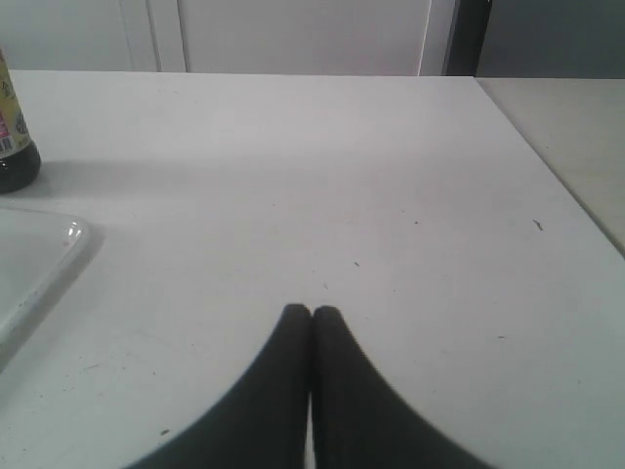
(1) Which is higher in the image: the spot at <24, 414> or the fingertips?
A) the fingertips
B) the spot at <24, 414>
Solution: A)
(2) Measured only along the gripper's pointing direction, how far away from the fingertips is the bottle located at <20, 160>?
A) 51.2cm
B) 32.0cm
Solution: B)
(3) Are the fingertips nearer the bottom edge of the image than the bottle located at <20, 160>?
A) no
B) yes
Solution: B)
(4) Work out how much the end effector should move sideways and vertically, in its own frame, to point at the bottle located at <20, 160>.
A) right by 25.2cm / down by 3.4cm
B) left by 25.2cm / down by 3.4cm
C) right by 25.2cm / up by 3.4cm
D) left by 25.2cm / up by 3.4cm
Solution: B)
